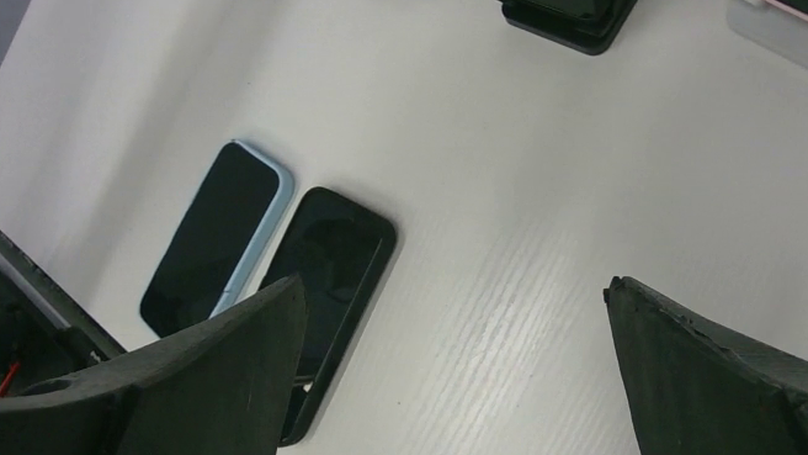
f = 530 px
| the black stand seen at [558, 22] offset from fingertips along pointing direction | 19 cm. |
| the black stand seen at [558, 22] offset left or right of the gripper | Right by 5 cm. |
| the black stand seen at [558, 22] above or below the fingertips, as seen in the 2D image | Above. |
